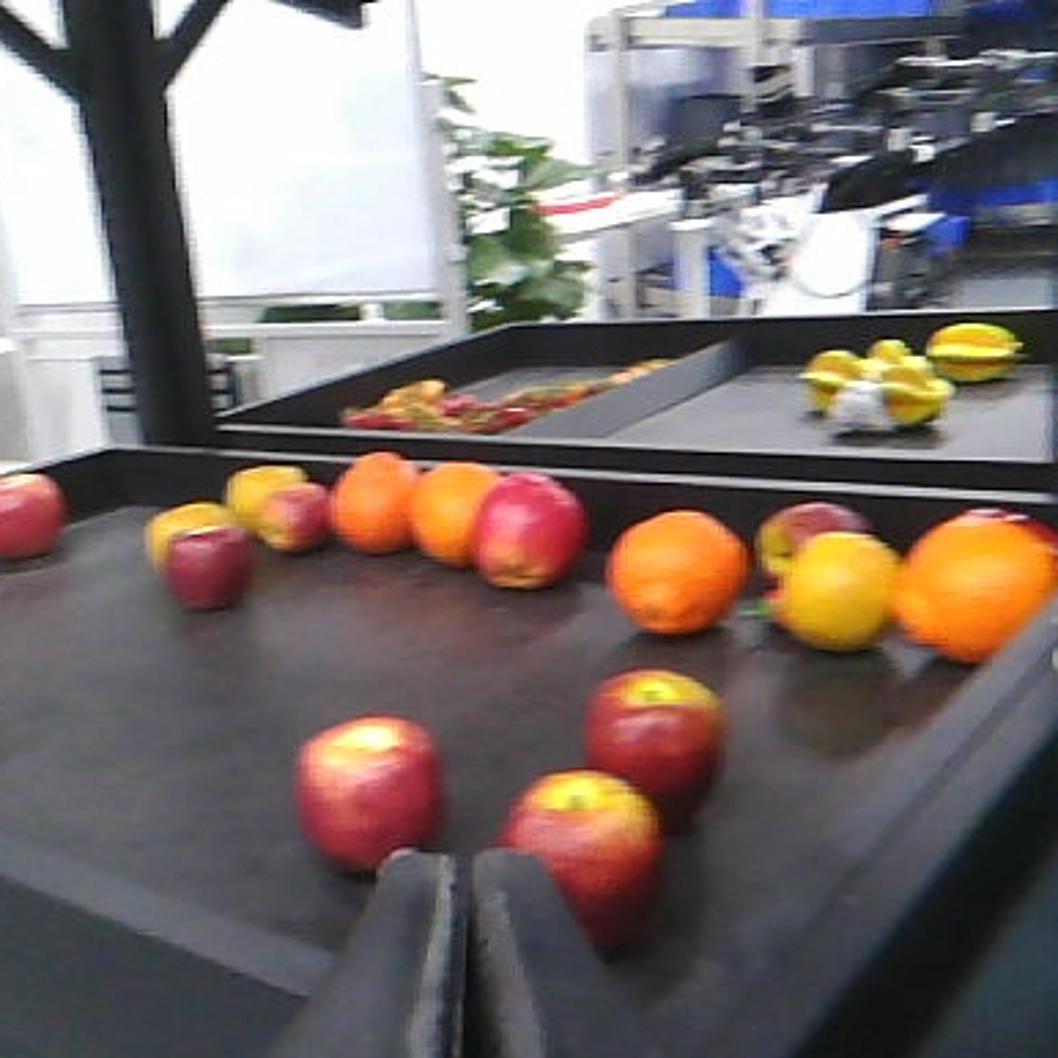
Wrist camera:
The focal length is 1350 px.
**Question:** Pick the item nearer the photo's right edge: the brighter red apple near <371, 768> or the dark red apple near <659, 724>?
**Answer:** the dark red apple

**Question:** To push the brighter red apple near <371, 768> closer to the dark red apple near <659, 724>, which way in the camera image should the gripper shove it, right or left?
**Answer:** right

